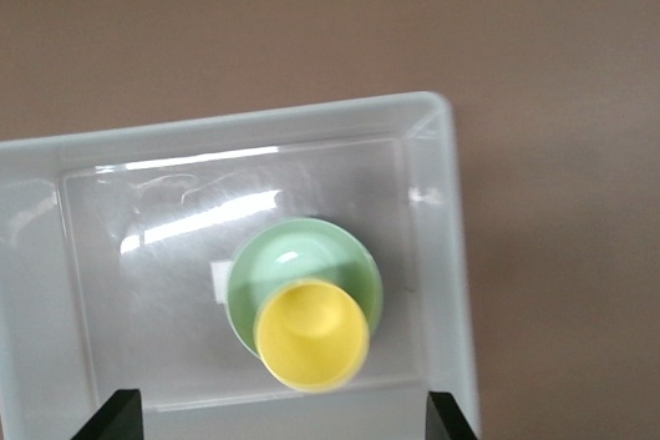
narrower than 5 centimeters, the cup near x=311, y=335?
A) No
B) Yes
A
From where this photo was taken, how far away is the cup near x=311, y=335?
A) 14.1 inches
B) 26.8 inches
A
